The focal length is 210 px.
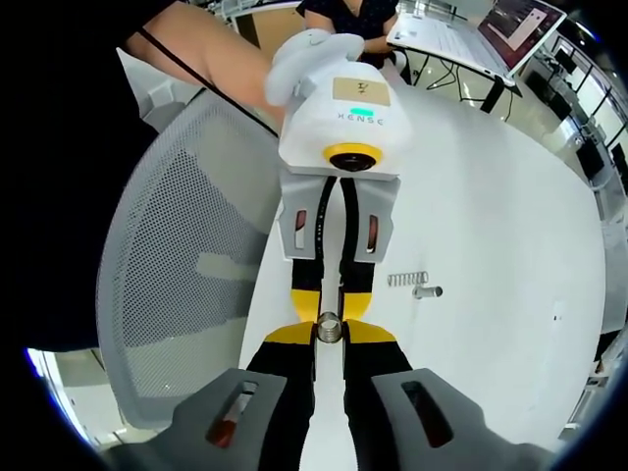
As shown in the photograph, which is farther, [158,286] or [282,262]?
[282,262]

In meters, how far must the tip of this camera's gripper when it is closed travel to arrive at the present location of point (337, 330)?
0.009

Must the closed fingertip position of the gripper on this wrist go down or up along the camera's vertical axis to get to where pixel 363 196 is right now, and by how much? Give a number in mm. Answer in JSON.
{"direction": "up", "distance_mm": 85}

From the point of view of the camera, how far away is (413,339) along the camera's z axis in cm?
22.2

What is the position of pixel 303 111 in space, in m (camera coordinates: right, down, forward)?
(-0.008, -0.049, 0.075)

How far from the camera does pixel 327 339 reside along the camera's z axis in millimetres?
116

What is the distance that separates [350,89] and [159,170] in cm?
20.0

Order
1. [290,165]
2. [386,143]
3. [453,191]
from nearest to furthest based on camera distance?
[386,143], [290,165], [453,191]

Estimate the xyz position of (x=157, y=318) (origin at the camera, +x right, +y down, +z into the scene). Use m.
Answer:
(-0.193, 0.101, 0.168)

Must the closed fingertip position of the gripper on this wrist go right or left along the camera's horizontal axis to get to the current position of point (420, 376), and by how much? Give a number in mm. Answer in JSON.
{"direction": "right", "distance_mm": 28}

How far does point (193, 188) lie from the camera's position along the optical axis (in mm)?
197

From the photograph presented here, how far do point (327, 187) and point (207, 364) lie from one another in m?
0.284

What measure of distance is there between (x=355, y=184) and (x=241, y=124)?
190mm

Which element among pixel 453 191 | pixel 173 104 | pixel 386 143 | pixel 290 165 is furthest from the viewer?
pixel 173 104

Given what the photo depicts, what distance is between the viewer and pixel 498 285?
23.0cm

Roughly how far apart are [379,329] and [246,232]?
0.226 m

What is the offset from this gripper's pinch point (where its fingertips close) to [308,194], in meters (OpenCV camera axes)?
(-0.014, -0.086, 0.011)

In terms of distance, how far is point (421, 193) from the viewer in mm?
284

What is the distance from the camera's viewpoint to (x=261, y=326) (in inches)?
9.43

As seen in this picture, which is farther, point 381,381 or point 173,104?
point 173,104

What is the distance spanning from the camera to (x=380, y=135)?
7.5 centimetres

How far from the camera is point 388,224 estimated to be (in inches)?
5.56

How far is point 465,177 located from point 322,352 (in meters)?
0.352

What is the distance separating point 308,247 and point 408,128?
9.8 cm

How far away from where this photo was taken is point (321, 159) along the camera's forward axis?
0.335 ft

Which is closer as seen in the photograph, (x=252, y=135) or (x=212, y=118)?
(x=212, y=118)

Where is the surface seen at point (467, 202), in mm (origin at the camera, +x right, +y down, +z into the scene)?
(231, -46, 276)
